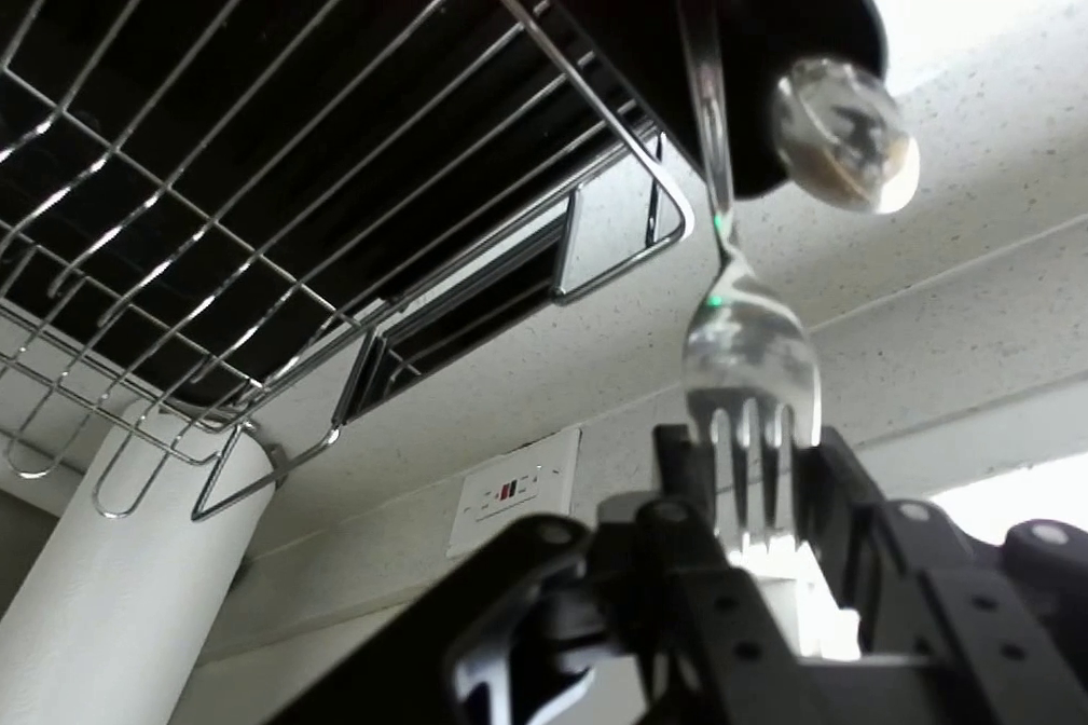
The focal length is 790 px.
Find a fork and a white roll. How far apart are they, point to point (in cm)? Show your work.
Fork: at (752, 346), depth ≈ 16.4 cm
White roll: at (109, 605), depth ≈ 55.0 cm
Offset across the image ≈ 40.4 cm
Depth offset = 55.0 - 16.4 = 38.6 cm
Straight-line distance = sqrt(offset across the image^2 + depth offset^2) = sqrt(40.4^2 + 38.6^2) = 55.9 cm
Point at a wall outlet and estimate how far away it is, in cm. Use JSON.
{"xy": [517, 492], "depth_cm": 61.4}
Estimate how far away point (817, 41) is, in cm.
19.6
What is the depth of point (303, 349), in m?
0.45
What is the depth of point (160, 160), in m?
0.37
